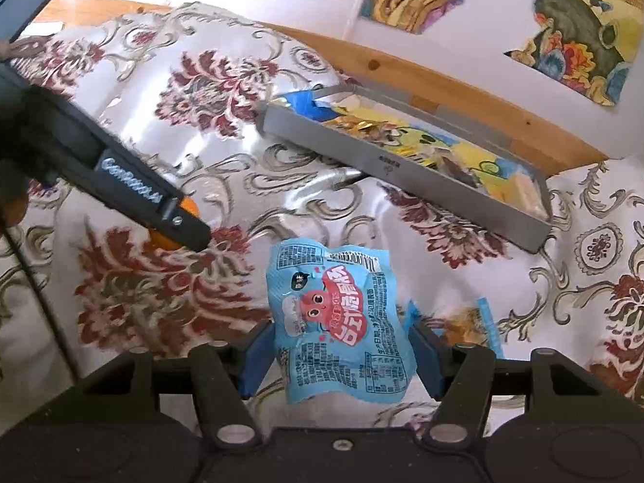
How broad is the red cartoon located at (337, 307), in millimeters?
25 millimeters or so.

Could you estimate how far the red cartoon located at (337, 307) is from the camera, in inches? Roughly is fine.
It's about 6 inches away.

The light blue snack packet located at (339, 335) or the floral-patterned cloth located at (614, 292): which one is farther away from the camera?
The floral-patterned cloth is the farther one.

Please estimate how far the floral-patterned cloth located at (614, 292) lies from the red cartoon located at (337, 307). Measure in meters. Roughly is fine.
It's about 0.27 meters.

